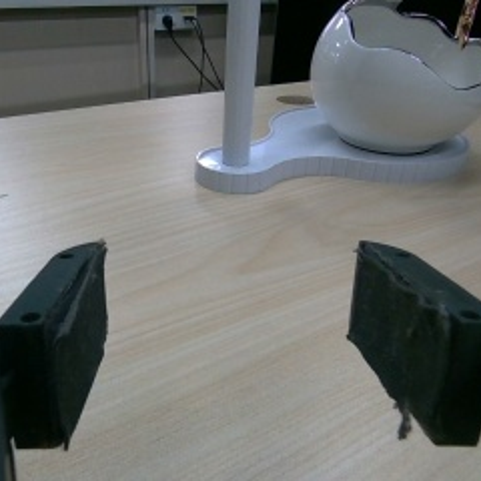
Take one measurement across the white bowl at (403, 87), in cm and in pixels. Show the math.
Physical size ≈ 12.4 cm
Opposite edges: (318, 47), (476, 120)
Apparent size = √((476 − 318)² + (120 − 47)²) = 174 px
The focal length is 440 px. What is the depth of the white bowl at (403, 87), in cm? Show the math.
Depth = focal length × physical size ÷ apparent size = 440 × 12.4 ÷ 174 = 31.4 cm
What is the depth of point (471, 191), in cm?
31.1
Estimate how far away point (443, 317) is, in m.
0.07
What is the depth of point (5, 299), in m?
0.20
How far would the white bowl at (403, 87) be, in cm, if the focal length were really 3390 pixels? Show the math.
Depth = focal length × physical size ÷ apparent size = 3390 × 12.4 ÷ 174 = 241.6 cm
